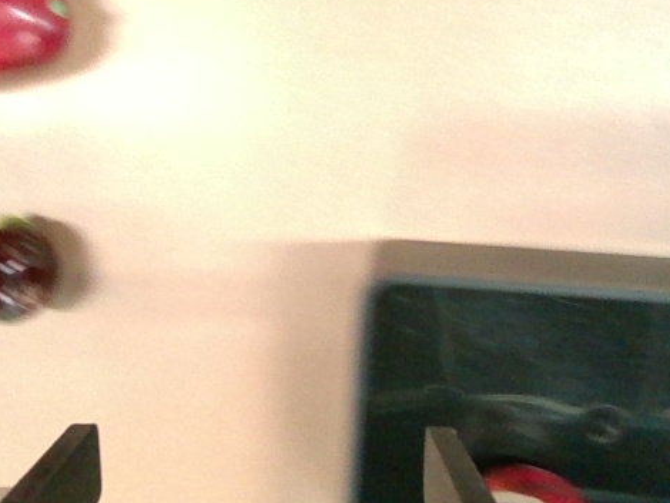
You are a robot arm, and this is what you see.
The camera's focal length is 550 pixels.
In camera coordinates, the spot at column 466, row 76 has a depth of 12.2 inches.
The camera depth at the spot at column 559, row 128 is 12.4 inches.
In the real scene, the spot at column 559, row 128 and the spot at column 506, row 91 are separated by 1.4 inches, point to point.
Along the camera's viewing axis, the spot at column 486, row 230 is 13.0 inches out.
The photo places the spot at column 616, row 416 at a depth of 14.0 inches.
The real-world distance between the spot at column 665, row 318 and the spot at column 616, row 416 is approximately 2.7 inches.
